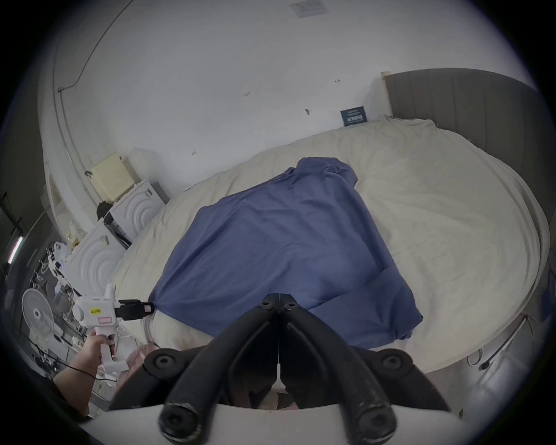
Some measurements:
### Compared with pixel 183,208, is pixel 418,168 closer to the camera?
Yes

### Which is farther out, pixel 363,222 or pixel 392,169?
Probably pixel 392,169.

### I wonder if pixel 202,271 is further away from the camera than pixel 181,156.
No

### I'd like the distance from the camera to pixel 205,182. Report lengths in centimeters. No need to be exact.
Pixel 205,182 sits about 117 centimeters away.

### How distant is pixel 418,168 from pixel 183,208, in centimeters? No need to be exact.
Roughly 108 centimeters in a straight line.

